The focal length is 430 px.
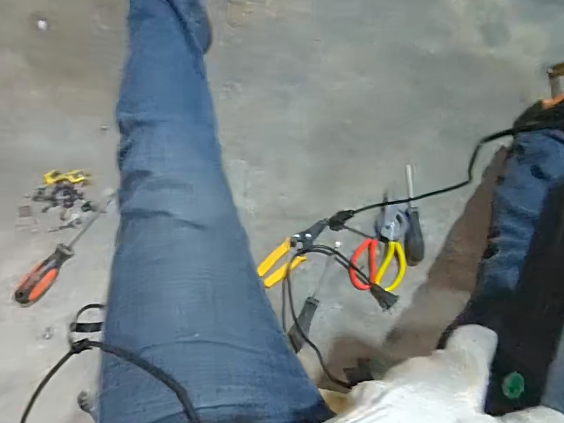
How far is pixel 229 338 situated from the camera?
1.237ft

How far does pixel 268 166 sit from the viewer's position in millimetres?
852

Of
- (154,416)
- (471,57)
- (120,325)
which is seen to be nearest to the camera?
(154,416)

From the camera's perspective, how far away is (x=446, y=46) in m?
0.800

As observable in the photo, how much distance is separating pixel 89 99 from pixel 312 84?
15.38 inches

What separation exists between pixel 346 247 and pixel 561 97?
0.476 meters

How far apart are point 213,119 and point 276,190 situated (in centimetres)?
30.3

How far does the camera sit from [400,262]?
807 mm

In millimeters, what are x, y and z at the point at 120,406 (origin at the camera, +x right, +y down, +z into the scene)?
(-126, 154, 356)

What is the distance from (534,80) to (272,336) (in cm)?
74.1

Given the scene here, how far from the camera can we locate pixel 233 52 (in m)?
0.808

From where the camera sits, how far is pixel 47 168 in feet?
2.527

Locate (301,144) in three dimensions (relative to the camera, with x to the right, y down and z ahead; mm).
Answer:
(41, -132, 838)

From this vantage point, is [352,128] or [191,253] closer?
[191,253]

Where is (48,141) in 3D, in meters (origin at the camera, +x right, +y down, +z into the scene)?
(-0.388, -0.118, 0.768)

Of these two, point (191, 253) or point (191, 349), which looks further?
point (191, 253)

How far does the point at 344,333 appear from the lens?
0.811m

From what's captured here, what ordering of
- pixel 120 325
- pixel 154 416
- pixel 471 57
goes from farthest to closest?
pixel 471 57, pixel 120 325, pixel 154 416

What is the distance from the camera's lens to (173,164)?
1.442ft

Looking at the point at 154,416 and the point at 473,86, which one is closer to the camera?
the point at 154,416

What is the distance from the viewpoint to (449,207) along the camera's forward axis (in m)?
0.850

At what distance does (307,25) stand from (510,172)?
18.16 inches
